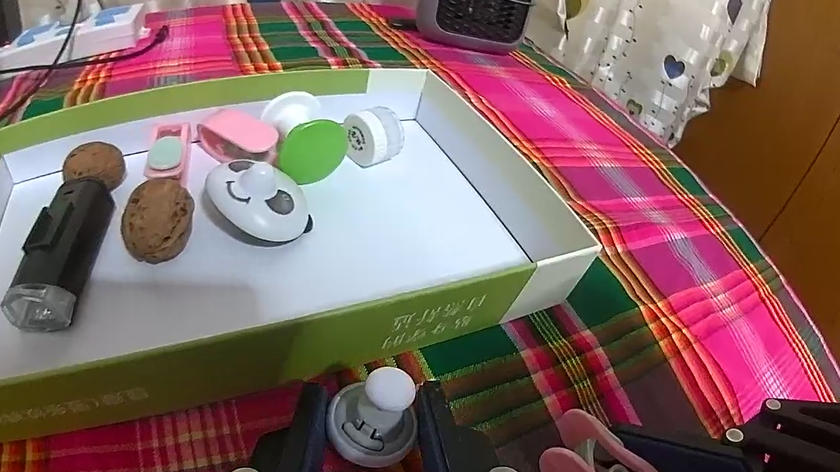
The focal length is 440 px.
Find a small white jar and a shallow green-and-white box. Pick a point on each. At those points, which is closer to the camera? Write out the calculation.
Small white jar: at (371, 136), depth ≈ 19.3 cm
Shallow green-and-white box: at (259, 363), depth ≈ 11.6 cm
Depths: 11.6 < 19.3
Closer: shallow green-and-white box
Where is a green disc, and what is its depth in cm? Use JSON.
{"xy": [307, 151], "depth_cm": 18.1}
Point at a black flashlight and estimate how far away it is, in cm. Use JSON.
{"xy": [58, 255], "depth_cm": 12.3}
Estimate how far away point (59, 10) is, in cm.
35.1
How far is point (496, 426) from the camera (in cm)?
13.4
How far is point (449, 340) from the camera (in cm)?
15.3
